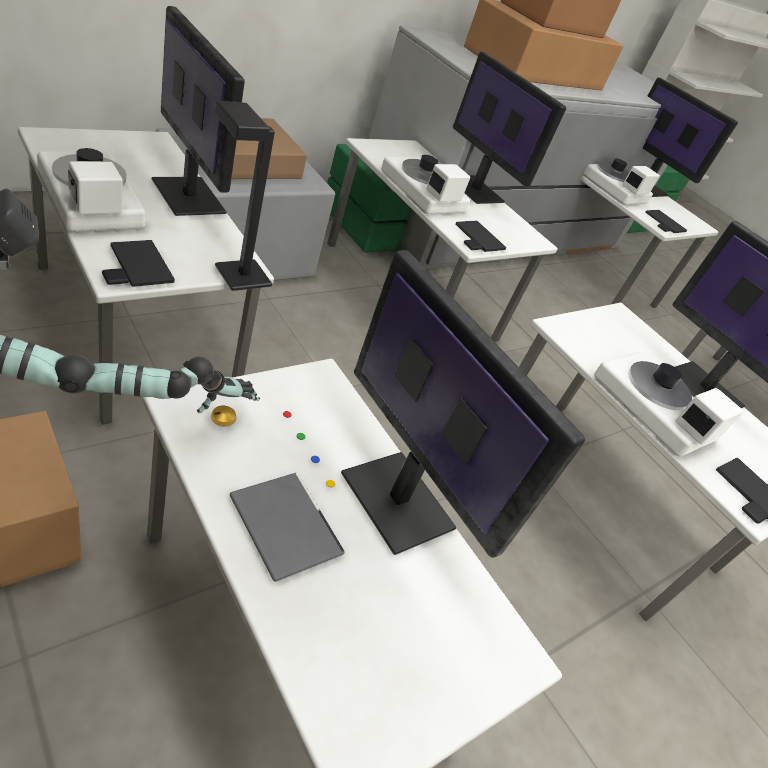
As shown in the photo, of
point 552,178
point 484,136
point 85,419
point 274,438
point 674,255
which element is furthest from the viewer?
point 674,255

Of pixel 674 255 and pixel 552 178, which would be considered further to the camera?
pixel 674 255

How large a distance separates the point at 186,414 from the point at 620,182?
148.32 inches

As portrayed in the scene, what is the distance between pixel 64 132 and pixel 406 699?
2.901m

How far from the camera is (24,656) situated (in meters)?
2.029

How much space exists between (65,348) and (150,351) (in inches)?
14.95

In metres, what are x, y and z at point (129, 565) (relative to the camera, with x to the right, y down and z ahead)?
(-0.939, 0.670, 2.343)

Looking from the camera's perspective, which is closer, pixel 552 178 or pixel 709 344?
pixel 552 178

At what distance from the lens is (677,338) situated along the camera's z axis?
4.857 meters

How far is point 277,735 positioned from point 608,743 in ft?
4.064

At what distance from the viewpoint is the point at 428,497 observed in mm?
1987

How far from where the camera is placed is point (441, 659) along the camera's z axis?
5.334ft

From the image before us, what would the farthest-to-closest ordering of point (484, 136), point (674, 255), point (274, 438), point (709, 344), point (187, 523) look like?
point (674, 255)
point (709, 344)
point (484, 136)
point (187, 523)
point (274, 438)

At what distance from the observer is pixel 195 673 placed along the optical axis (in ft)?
7.013

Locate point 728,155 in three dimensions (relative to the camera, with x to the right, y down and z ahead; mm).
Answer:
(3802, -2522, 7008)

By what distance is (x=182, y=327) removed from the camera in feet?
11.024

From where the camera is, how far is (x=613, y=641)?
2705mm

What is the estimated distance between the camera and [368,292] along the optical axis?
161.61 inches

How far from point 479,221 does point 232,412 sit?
2148mm

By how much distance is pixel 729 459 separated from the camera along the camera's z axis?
2.619 m

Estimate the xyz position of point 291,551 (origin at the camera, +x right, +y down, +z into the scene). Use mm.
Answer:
(-249, 451, 1710)

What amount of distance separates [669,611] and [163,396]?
2.476 m

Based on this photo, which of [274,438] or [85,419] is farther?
[85,419]
